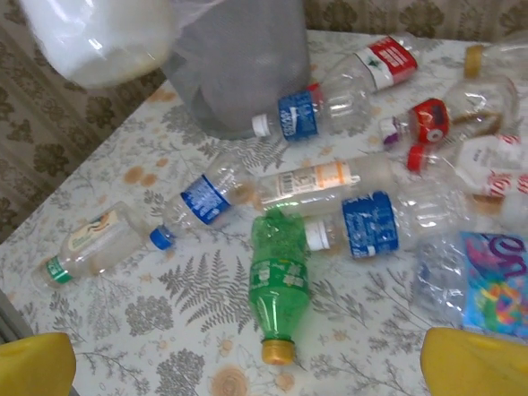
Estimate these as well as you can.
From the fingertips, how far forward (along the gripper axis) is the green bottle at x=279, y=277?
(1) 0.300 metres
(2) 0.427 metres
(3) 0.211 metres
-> (3)
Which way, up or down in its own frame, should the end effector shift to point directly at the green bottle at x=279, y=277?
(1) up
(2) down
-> (2)
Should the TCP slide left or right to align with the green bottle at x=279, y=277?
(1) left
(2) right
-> (2)
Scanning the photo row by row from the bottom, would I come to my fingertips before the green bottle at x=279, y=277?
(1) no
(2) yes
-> (2)
